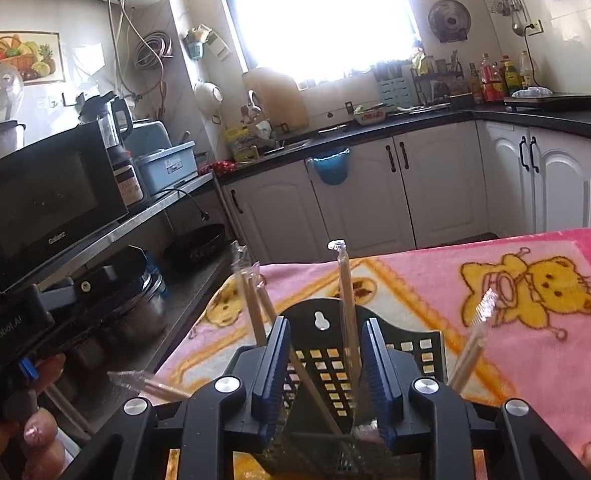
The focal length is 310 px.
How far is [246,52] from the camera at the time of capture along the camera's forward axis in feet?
5.808

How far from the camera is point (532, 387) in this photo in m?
0.213

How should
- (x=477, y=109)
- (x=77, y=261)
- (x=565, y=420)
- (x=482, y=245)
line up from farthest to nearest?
1. (x=477, y=109)
2. (x=77, y=261)
3. (x=482, y=245)
4. (x=565, y=420)

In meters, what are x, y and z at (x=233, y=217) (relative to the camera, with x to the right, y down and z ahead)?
(-0.311, -0.113, 1.512)

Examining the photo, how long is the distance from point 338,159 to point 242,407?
1230 millimetres

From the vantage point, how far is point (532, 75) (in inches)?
41.79

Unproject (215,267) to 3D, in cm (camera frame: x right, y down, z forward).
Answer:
(-33.5, 11.3, 125.6)

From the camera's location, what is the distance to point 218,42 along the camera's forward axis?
1.659m

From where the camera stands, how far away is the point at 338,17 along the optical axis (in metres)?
1.596

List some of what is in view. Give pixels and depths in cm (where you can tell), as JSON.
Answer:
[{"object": "dark green perforated utensil holder", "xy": [328, 358], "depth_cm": 23.8}, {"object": "microwave", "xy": [43, 202]}, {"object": "pink bear blanket", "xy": [579, 323], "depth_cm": 24.3}]

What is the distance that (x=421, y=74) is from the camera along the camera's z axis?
1.502 metres

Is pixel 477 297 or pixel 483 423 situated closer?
pixel 483 423

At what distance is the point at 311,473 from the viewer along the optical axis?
0.744 ft

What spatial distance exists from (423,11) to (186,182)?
5.627ft

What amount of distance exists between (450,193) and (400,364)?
56.69 inches

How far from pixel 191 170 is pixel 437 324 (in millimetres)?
1259

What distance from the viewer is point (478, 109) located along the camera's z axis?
1.143 metres

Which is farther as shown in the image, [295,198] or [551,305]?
[295,198]
